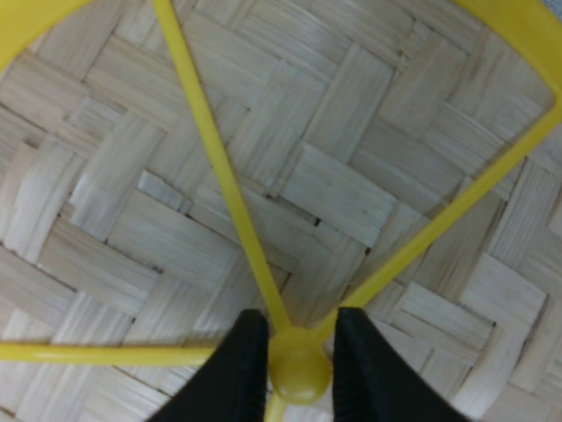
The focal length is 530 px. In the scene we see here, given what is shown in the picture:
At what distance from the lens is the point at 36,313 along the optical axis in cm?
12.4

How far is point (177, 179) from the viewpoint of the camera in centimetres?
12.2

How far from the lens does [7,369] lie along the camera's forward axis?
0.13 meters

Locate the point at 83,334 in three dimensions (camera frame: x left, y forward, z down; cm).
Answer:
(4.6, 12.5, 2.9)

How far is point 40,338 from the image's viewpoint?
0.410ft

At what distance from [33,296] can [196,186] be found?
0.149 feet

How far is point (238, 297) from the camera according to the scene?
0.13 m

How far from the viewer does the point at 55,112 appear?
0.12 metres

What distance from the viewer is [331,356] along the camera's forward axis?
0.399 ft

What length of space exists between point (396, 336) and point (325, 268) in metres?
0.03

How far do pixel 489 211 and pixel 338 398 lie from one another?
0.194 feet

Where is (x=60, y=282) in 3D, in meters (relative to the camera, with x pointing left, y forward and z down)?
(0.051, 0.123, 0.017)

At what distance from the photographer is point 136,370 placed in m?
0.13

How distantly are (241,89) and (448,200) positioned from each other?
56 mm

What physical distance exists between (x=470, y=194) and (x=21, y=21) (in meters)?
0.11

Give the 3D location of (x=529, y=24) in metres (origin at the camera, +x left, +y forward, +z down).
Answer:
(-0.059, 0.127, -0.045)

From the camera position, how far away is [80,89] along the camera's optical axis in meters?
0.12
